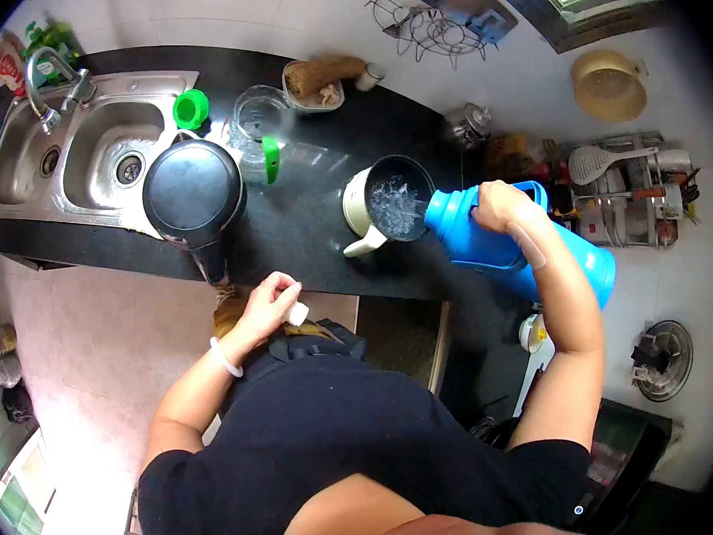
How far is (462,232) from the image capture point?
0.424m

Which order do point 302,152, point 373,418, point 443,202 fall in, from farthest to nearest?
point 302,152 → point 443,202 → point 373,418

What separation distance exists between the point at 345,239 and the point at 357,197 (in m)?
0.119

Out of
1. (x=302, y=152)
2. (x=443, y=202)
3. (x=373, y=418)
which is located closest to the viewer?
(x=373, y=418)

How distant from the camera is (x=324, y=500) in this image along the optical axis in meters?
0.141

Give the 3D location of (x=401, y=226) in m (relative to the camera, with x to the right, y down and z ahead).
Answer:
(0.099, -0.090, 0.589)

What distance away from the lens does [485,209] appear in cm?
32.8

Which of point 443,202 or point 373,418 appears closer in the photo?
point 373,418

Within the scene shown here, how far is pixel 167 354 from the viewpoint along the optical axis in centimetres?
103.1

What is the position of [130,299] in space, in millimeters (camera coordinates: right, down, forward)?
(-1093, 150, 987)

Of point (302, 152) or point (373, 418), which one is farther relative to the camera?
point (302, 152)

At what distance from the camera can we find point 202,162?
0.877ft

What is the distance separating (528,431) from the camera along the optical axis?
20.0 centimetres

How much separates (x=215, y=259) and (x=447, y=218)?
0.361 meters

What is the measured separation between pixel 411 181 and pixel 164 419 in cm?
63.5

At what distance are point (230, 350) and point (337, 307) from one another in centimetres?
107.1

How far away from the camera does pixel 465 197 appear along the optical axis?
17.05 inches

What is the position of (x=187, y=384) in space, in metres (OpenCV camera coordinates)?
(-0.226, 0.158, 0.292)

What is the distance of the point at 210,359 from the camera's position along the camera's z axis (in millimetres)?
324

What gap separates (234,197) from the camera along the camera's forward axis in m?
0.294

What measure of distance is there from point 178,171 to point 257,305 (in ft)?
0.703

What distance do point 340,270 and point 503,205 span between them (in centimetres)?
39.8
